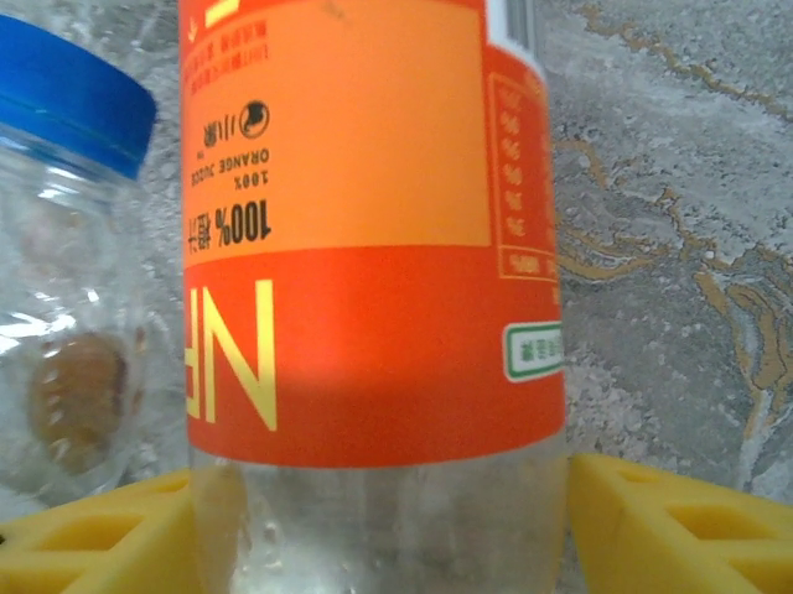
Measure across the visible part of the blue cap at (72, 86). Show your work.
Physical size ~ 1.6 cm
Edge pixels: (49, 141), (88, 52)
Size in the image = sqrt((88 - 49)**2 + (141 - 52)**2) = 97 px
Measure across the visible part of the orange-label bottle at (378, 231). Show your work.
Physical size ~ 4.9 cm
Edge pixels: (185, 235), (553, 228)
Size in the image = sqrt((553 - 185)**2 + (235 - 228)**2) = 368 px
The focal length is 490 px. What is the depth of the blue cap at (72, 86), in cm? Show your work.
Distance = focal length * physical size / size in the image = 490 * 1.6 / 97 = 8.1 cm
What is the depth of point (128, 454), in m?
0.115
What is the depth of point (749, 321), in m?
0.100
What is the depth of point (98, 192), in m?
0.093
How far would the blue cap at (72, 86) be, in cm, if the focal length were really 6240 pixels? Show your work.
Distance = focal length * physical size / size in the image = 6240 * 1.6 / 97 = 102.9 cm
